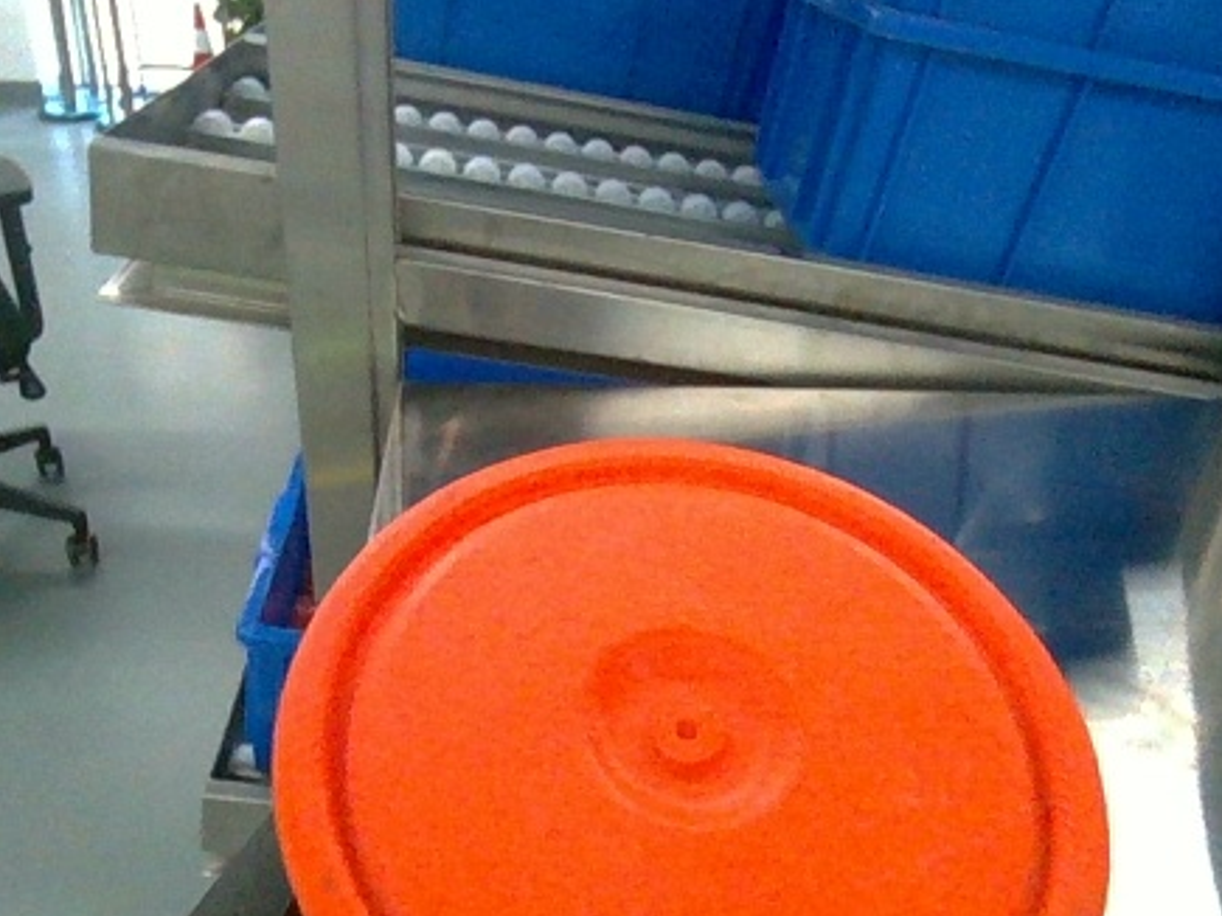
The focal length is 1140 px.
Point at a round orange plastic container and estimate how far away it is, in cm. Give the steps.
Pixel: (689, 799)
Endpoints: (279, 824), (1105, 824)
Size in pixels = 1105 - 279 = 826 px
True size: about 4.8 cm
Depth = focal length * true size / size in pixels = 1140 * 4.8 / 826 = 6.6 cm
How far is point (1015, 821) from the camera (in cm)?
6.5
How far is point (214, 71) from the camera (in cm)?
97.9
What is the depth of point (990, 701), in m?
0.068
